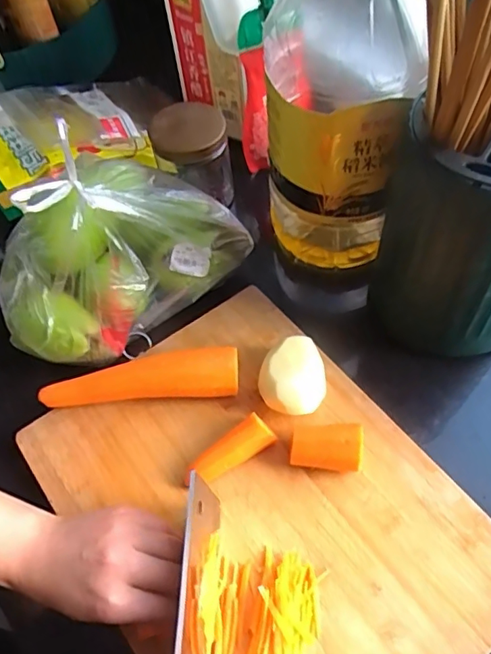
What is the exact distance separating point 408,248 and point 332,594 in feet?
0.937

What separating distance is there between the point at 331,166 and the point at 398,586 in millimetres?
349

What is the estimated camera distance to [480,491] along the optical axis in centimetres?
43.7

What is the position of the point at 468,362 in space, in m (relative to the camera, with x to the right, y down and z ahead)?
(0.217, 0.035, 0.495)

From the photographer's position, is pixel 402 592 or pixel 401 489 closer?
pixel 402 592

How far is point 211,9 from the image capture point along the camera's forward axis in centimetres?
58.0

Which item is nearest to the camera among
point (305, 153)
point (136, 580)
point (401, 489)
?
point (136, 580)

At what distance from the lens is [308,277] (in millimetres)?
596

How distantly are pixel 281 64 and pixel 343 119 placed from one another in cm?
13.2

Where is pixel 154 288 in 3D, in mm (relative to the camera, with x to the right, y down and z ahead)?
(-87, -36, 517)

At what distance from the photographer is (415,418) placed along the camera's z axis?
0.475 meters

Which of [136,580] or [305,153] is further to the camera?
[305,153]

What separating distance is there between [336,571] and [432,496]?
0.101 meters

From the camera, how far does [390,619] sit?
0.368 metres

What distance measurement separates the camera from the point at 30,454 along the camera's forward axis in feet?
1.519

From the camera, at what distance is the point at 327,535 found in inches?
15.92

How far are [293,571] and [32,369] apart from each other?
1.061ft

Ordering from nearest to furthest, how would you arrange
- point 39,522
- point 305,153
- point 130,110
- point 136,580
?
point 136,580 → point 39,522 → point 305,153 → point 130,110

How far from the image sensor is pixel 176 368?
45.4 cm

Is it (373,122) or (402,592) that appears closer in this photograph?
(402,592)

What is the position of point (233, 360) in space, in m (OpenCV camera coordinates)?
(-0.010, 0.030, 0.454)

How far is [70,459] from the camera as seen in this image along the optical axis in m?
0.456

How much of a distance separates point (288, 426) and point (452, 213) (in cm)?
21.9
